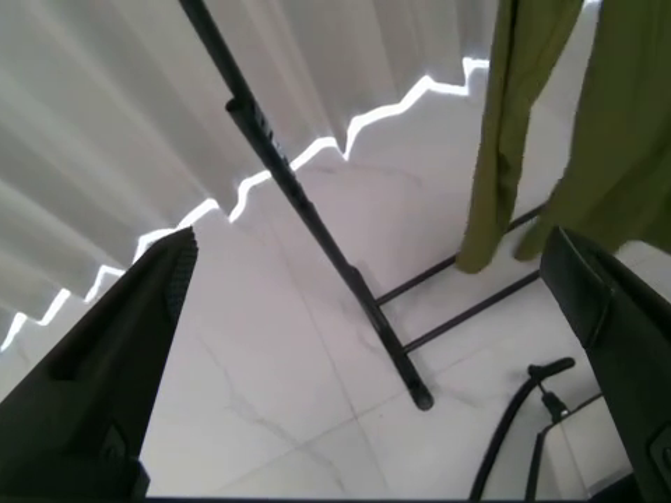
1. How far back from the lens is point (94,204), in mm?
1320
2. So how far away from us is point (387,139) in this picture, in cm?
142.0
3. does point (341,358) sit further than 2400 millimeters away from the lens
No
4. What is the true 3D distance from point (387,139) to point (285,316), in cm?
63.9
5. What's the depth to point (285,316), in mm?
1218
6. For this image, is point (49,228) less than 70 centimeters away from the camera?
No
